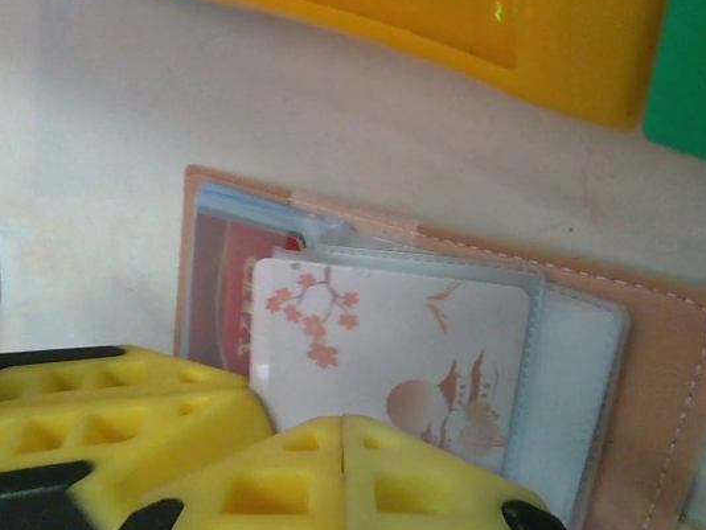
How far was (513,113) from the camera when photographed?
0.346 ft

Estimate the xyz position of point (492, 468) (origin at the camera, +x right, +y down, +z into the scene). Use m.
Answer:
(0.028, 0.041, 0.106)

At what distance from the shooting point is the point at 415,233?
0.122 m

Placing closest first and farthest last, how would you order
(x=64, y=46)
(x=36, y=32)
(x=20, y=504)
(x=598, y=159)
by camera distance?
(x=20, y=504) → (x=598, y=159) → (x=64, y=46) → (x=36, y=32)

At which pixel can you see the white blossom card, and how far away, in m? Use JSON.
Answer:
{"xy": [405, 337], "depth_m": 0.106}

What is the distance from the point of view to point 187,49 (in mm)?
177

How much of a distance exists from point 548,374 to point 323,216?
69mm

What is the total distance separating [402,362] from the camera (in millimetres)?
107

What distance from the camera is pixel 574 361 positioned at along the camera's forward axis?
0.101m

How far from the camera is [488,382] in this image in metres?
0.104

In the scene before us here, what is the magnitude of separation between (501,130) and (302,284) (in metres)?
0.052

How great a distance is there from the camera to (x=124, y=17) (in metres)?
0.203

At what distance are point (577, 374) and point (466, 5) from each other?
0.227 ft

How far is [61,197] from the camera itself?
0.855 feet

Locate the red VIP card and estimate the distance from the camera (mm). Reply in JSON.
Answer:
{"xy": [226, 284], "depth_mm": 160}

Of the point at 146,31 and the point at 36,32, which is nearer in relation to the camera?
the point at 146,31

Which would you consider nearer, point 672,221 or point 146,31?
point 672,221

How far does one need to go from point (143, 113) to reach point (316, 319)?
5.51 inches

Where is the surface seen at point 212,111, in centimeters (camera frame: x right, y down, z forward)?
(-4.7, -5.1, 17.0)
